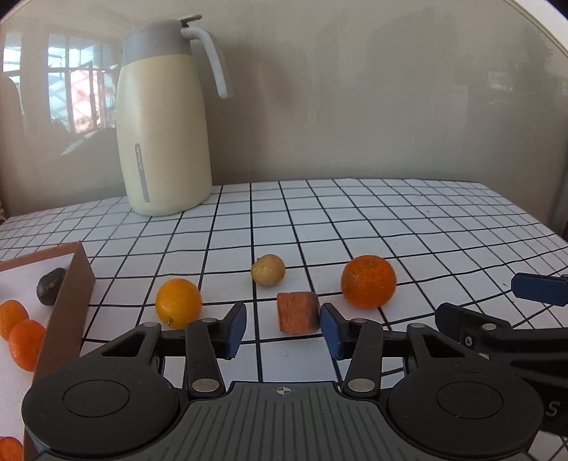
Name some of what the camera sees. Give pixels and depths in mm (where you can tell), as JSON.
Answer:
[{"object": "large orange", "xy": [368, 281], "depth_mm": 181}, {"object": "dark fruit", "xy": [51, 285]}, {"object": "brown cardboard box", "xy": [71, 301], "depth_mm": 156}, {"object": "reddish-orange fruit chunk", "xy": [297, 312], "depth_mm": 159}, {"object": "small tan round fruit", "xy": [268, 270], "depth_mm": 208}, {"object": "yellow-orange citrus", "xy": [178, 302], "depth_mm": 168}]

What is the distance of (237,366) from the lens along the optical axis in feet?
0.510

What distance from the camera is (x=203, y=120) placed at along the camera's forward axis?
33.3cm

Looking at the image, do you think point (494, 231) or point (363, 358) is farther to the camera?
point (494, 231)

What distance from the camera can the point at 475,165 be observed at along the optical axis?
49.9 cm

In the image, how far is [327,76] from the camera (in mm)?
392

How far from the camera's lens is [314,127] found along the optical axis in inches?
17.24

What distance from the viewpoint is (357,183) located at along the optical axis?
1.439 feet

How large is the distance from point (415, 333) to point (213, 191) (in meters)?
0.386

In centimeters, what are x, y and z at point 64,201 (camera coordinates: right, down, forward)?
(-48.7, -9.6, 43.8)

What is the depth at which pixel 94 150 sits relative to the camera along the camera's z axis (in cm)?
40.0

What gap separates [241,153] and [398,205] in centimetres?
27.9

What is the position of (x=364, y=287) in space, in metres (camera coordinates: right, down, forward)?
(0.057, 0.030, 0.182)

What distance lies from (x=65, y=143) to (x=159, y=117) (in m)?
0.315

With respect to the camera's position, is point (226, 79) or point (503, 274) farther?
point (226, 79)

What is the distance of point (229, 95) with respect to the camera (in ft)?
0.959

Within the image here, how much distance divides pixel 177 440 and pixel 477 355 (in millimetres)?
87

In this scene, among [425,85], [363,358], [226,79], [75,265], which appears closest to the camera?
[363,358]
